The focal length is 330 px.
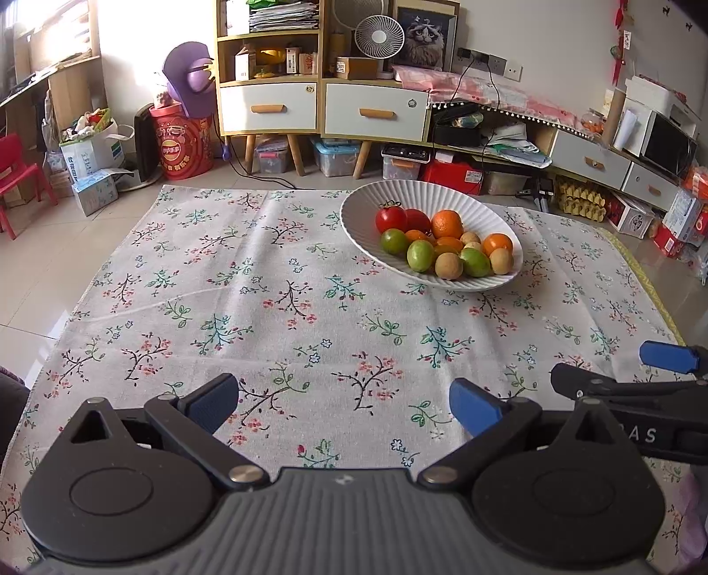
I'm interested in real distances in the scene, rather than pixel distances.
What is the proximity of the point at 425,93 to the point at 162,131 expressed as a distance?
1037mm

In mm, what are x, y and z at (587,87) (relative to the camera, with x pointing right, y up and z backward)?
(1153, 1017, -968)

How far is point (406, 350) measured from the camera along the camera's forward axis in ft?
0.92

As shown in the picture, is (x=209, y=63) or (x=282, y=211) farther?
(x=209, y=63)

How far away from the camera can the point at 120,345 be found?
260 millimetres

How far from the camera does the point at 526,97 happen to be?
95.8 cm

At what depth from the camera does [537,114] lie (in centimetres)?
94.5

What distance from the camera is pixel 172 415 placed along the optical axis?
0.262ft

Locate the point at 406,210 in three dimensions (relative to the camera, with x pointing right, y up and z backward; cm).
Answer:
(7.3, 10.7, -36.7)

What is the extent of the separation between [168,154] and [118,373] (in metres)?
1.26

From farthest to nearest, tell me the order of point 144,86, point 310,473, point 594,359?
point 144,86 > point 594,359 > point 310,473

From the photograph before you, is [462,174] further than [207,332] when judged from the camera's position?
Yes

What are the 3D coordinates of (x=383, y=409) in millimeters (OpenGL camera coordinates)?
(30, -81, -240)

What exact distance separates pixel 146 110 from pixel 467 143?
4.250 ft

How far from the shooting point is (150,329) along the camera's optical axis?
0.909 ft

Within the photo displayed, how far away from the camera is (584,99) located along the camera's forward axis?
1.01m

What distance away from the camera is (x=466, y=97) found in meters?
0.94

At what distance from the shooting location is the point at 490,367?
0.859 feet

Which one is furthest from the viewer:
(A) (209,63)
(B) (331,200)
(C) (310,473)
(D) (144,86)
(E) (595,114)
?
(D) (144,86)

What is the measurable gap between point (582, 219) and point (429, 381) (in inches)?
58.56

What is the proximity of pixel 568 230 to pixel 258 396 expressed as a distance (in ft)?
1.70

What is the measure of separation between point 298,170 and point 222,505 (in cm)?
132.0

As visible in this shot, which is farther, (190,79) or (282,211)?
(190,79)
